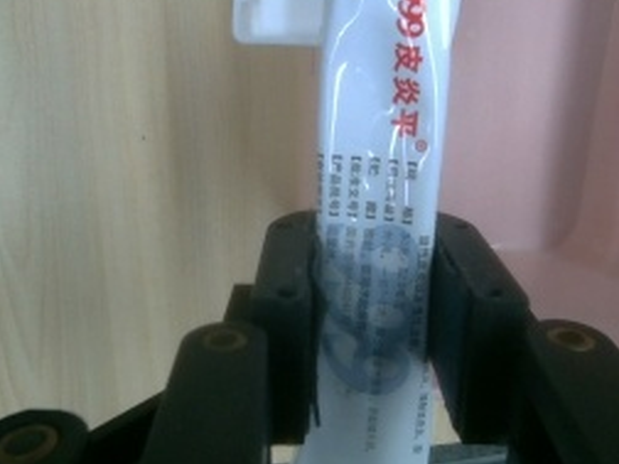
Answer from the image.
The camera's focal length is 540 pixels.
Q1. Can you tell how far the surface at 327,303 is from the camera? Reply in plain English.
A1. The estimated depth of the surface at 327,303 from the camera is 0.089 m.

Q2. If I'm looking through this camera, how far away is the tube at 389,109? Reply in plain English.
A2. Relative to the camera, the tube at 389,109 sits at a depth of 0.078 m.

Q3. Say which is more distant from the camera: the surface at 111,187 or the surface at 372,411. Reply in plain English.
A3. Of the pair the surface at 111,187 and the surface at 372,411, the one farther out is the surface at 111,187.

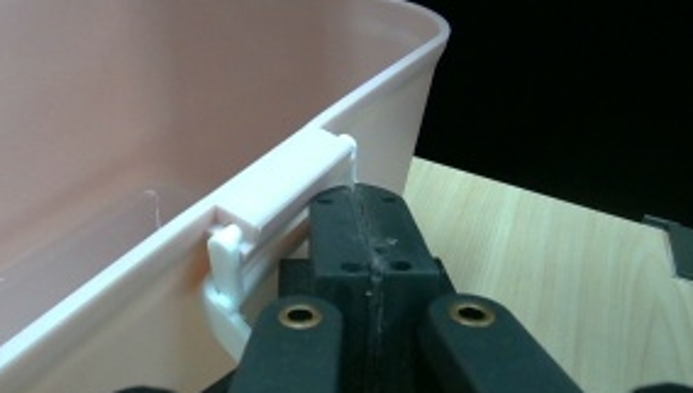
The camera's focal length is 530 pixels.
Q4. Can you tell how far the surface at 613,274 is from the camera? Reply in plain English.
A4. The estimated depth of the surface at 613,274 from the camera is 0.282 m.

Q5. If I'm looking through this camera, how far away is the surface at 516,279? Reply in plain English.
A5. Relative to the camera, the surface at 516,279 sits at a depth of 0.271 m.

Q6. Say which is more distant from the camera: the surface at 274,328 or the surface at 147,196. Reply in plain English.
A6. Of the pair the surface at 274,328 and the surface at 147,196, the one farther out is the surface at 147,196.

